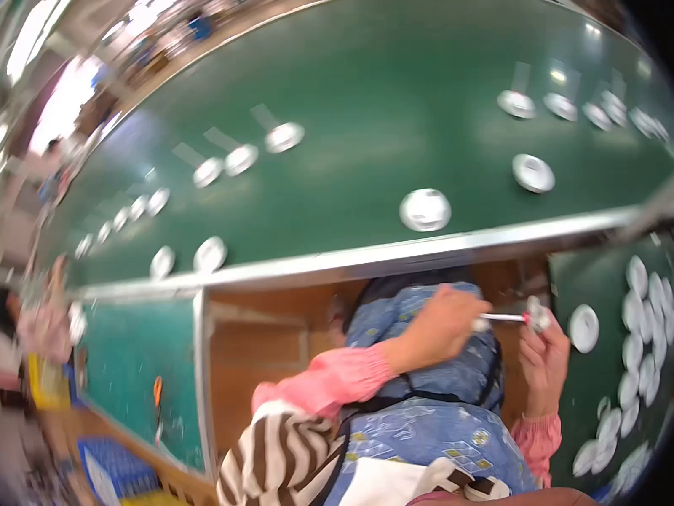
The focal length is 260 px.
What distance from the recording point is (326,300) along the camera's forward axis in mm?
1079

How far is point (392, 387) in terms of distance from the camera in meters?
0.380

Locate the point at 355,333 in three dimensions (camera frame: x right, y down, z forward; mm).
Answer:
(43, 177, 556)

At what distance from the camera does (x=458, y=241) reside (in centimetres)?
37.5

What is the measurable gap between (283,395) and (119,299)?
2.194ft

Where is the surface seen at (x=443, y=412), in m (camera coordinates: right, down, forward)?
(0.134, 0.190, 0.252)

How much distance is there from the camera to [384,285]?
700 millimetres

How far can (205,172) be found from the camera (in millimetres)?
577

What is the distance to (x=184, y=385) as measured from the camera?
474 millimetres

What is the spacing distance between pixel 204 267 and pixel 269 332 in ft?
2.002

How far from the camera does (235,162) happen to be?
559 mm

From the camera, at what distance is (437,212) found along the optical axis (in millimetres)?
395

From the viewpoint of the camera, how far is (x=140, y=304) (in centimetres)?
56.4

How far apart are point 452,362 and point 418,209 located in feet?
0.855

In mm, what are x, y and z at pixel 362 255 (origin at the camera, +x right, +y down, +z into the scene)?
(39, 4, 396)
